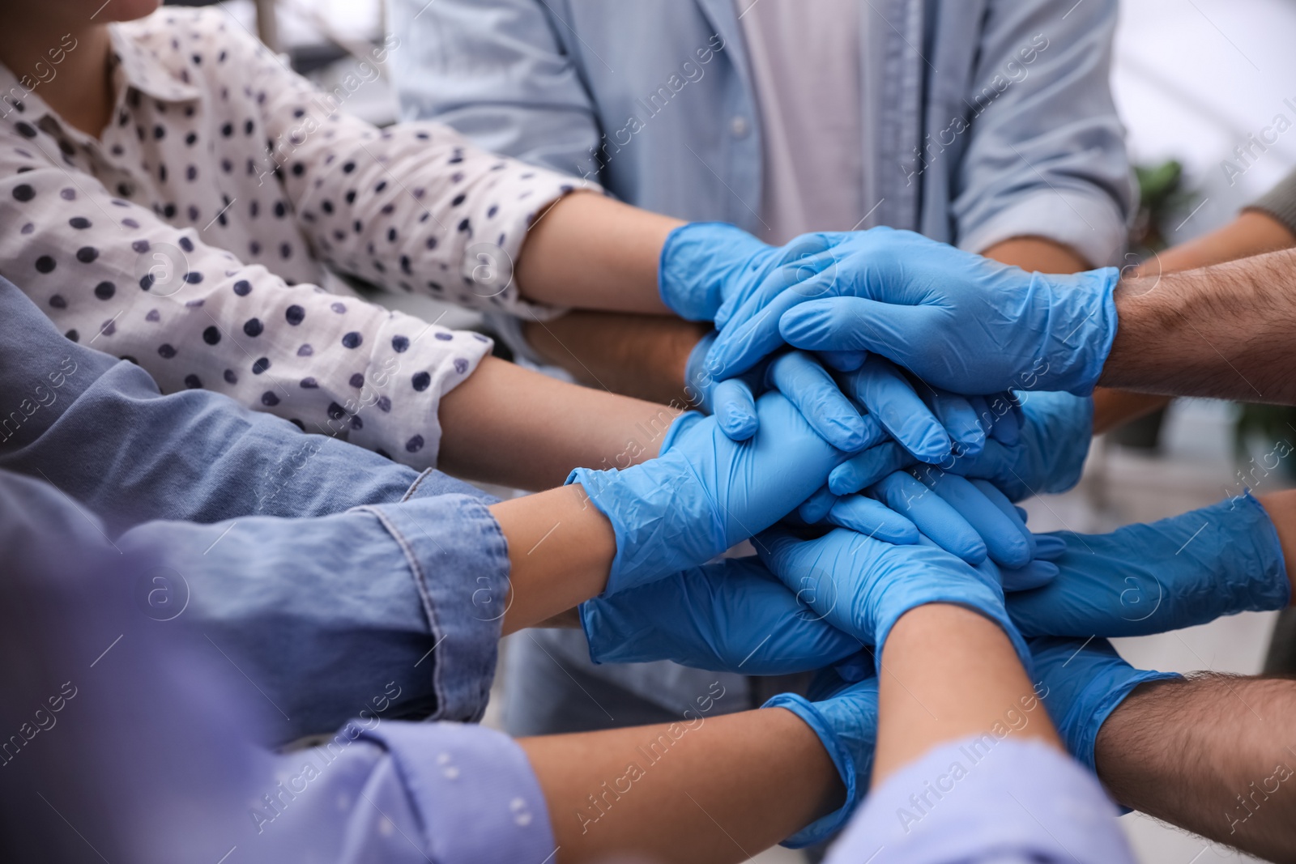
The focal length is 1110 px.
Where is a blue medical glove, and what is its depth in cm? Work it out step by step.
Location: (932, 313)
Edges: (742, 306), (1114, 329)
Size in pixels = √((1114 − 742)² + (329 − 306)²) = 373 px
True size ≈ 22.0 cm
Depth = focal length × true size / size in pixels = 1110 × 22.0 / 373 = 65.5 cm
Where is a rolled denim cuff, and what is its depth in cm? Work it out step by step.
Location: (455, 593)
Edges: (442, 495), (476, 721)
Size in pixels = √((476 − 442)² + (721 − 495)²) = 229 px
True size ≈ 10.9 cm
Depth = focal length × true size / size in pixels = 1110 × 10.9 / 229 = 52.8 cm
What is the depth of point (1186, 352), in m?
0.653
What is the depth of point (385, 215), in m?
0.784
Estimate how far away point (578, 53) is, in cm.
87.6
